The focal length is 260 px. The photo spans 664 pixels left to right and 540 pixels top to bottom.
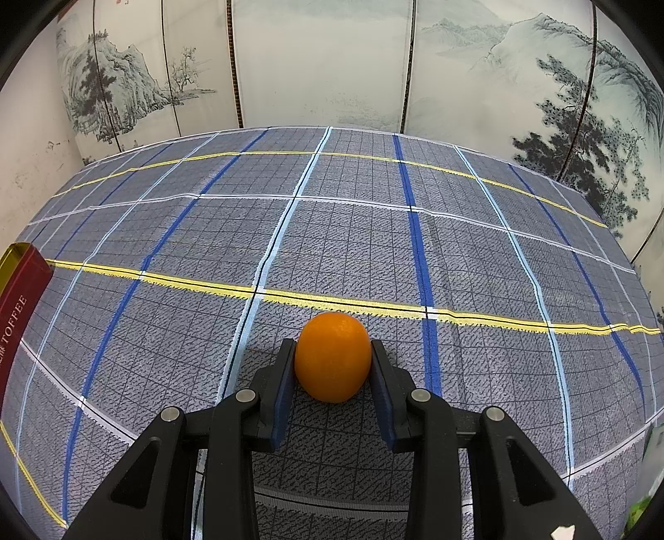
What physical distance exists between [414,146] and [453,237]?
0.692ft

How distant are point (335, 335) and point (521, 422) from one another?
0.385ft

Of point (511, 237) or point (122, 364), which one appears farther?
point (511, 237)

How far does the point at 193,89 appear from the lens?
64.8cm

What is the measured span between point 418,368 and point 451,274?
0.075 meters

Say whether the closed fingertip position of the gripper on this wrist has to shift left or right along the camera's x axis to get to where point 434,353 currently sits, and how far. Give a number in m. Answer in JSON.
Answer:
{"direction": "right", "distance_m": 0.056}

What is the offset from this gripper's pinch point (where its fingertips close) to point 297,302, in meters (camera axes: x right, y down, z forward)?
(-0.020, -0.025, 0.019)

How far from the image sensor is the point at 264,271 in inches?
6.42

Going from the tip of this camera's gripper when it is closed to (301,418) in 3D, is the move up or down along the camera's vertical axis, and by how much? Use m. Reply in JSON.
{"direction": "down", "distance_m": 0.027}

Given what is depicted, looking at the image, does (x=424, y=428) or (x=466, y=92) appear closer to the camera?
(x=424, y=428)

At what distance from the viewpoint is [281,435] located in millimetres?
71

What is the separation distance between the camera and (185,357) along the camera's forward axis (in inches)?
4.84

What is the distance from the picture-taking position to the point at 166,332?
132mm

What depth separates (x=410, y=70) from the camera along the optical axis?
0.468 meters

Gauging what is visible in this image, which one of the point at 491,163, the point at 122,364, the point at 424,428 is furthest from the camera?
the point at 491,163

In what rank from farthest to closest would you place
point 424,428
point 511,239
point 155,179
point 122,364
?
point 155,179 → point 511,239 → point 122,364 → point 424,428

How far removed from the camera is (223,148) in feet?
1.045

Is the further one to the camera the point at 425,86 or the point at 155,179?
the point at 425,86

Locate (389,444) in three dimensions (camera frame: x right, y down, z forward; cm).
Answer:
(1.9, 5.0, 6.6)

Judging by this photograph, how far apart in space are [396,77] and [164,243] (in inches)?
26.45

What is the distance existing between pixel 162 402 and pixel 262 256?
0.115 meters

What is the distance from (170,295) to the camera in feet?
0.492

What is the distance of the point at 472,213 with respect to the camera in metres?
0.213

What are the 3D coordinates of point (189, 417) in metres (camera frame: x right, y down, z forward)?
(-0.047, 0.045, 0.067)

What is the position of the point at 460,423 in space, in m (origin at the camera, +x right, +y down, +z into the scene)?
(0.042, 0.045, 0.065)

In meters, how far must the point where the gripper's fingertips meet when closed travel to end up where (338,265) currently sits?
0.061

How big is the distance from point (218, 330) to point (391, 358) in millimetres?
97
